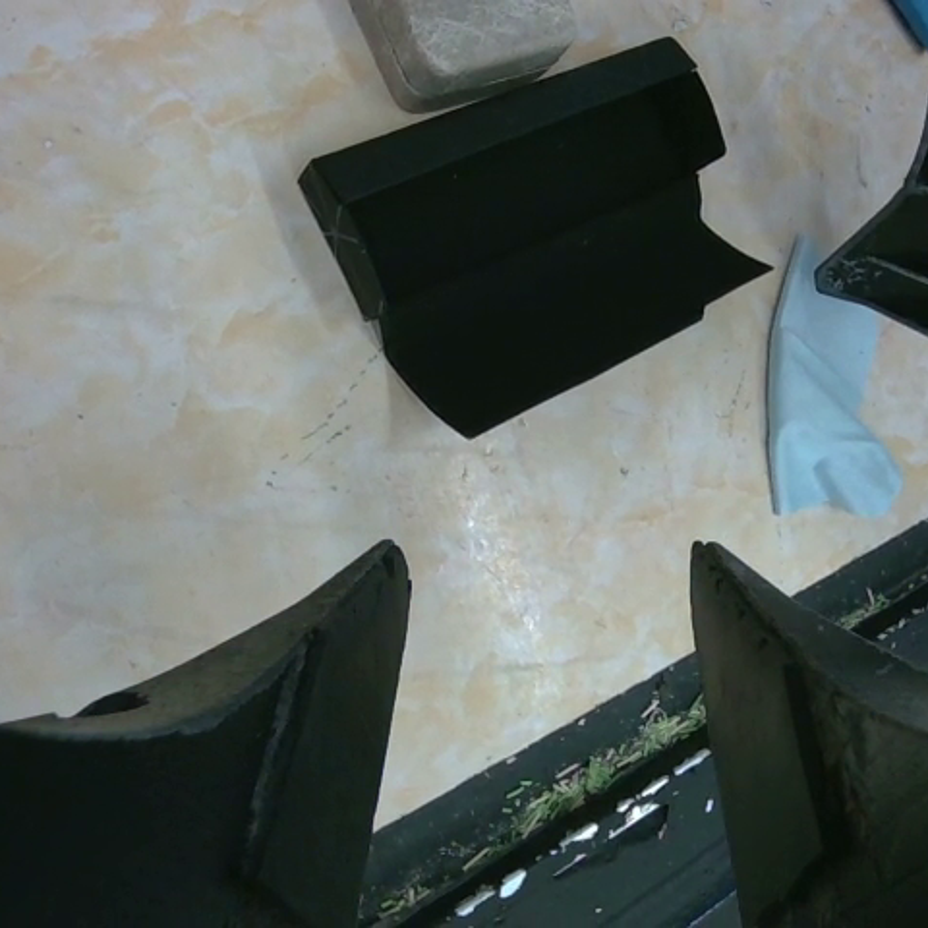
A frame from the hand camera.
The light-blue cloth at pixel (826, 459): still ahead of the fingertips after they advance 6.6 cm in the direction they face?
yes

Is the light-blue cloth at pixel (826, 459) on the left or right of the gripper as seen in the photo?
right

